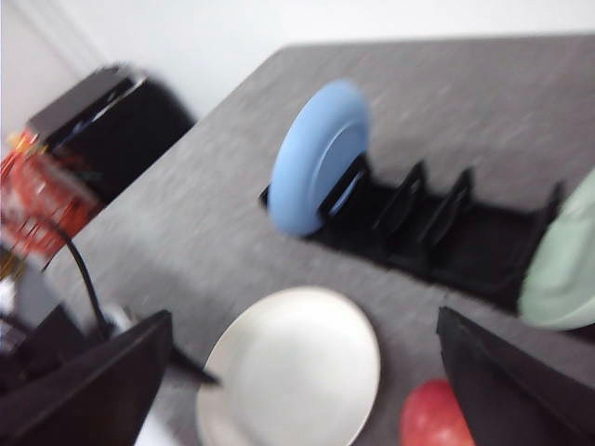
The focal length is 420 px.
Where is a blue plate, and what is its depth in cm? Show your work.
Pixel: (327, 135)
Endpoints: (276, 226), (357, 89)
Size in pixels = √((357 - 276)² + (226 - 89)²) = 159 px
True size ≈ 17.9 cm
Distance from the camera = focal length · true size / size in pixels = 420 · 17.9 / 159 = 47.3 cm
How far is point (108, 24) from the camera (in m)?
1.641
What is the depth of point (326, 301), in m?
0.472
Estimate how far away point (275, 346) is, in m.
0.480
